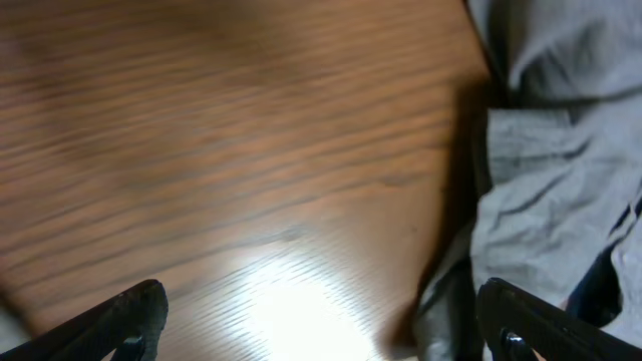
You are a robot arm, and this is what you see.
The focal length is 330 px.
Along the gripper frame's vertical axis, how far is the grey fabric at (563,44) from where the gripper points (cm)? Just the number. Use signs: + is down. -5.9
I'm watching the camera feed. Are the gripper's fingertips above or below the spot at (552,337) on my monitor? above
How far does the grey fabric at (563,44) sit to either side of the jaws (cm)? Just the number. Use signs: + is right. +16.9
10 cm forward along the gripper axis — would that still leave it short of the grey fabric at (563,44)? yes
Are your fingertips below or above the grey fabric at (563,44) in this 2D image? below
